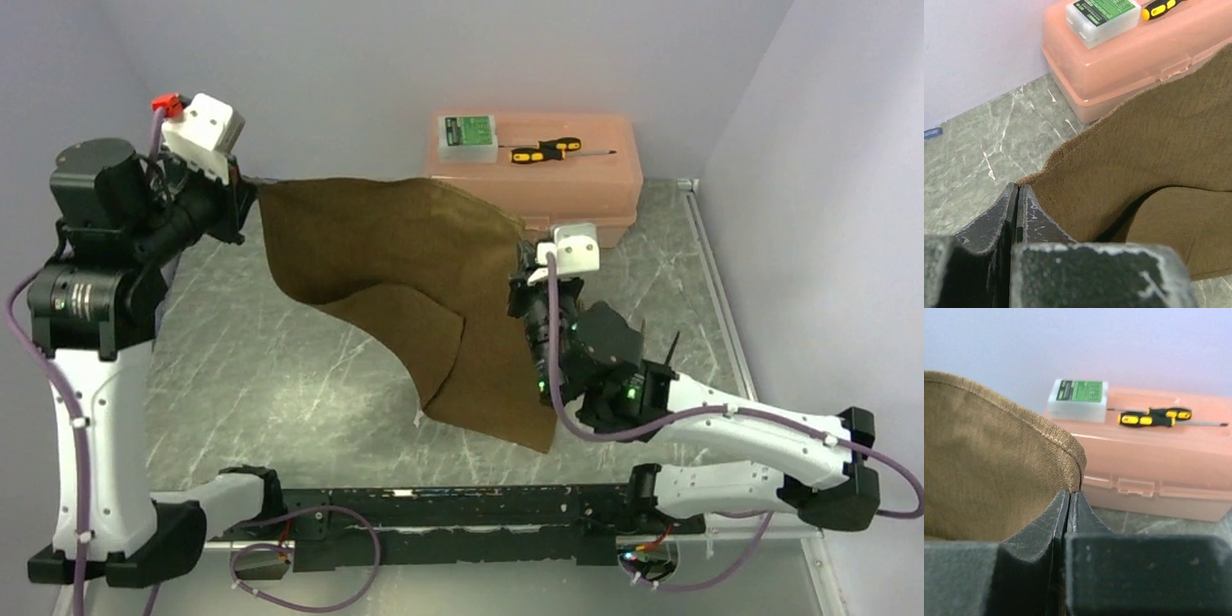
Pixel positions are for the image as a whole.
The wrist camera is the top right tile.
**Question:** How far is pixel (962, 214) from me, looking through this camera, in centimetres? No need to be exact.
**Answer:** 59 centimetres

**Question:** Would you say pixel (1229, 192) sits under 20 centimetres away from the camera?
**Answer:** no

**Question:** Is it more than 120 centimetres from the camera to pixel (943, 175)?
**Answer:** no

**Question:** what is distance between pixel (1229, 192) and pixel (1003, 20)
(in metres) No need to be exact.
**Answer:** 0.51 metres

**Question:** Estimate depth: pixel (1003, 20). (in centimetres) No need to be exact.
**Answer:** 57 centimetres

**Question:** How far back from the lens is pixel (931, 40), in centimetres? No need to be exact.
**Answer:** 52 centimetres

